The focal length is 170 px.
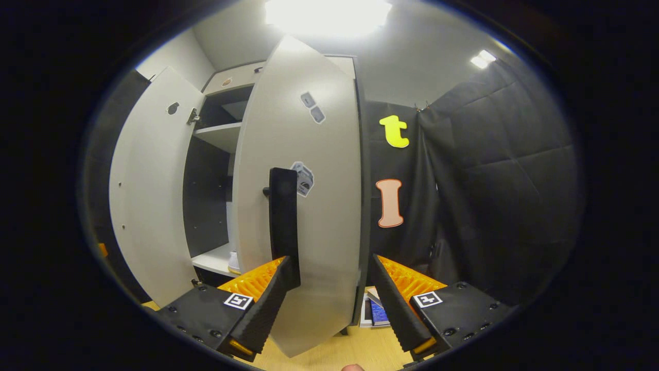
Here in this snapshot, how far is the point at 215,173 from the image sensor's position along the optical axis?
49.4 cm

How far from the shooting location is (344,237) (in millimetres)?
319

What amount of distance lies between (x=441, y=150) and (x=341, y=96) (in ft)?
2.512

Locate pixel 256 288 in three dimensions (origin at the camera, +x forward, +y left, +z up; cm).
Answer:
(8.4, 5.1, -7.6)

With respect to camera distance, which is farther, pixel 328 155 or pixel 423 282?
pixel 328 155

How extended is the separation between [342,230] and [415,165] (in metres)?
0.810

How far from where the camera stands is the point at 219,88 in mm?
335

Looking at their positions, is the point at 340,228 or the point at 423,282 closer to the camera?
the point at 423,282

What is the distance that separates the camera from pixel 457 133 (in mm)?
644

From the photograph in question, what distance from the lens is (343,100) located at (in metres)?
0.343

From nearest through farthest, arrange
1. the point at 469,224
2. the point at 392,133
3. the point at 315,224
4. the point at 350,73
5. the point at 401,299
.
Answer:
1. the point at 401,299
2. the point at 315,224
3. the point at 350,73
4. the point at 469,224
5. the point at 392,133

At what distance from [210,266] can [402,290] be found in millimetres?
478

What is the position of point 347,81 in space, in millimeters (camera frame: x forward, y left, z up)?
(354, -44, 334)

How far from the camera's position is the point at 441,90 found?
2.582 ft

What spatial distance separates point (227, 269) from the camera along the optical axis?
1.073ft

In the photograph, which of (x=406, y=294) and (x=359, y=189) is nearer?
(x=406, y=294)

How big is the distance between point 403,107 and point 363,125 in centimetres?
94.8

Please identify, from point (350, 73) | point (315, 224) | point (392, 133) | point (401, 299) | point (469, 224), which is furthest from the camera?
point (392, 133)

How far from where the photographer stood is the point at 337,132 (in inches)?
13.03

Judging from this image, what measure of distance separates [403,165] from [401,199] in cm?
23.3

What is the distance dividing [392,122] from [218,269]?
121.3cm

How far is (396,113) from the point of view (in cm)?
98.1

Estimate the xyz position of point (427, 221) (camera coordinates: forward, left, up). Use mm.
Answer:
(846, -568, -213)
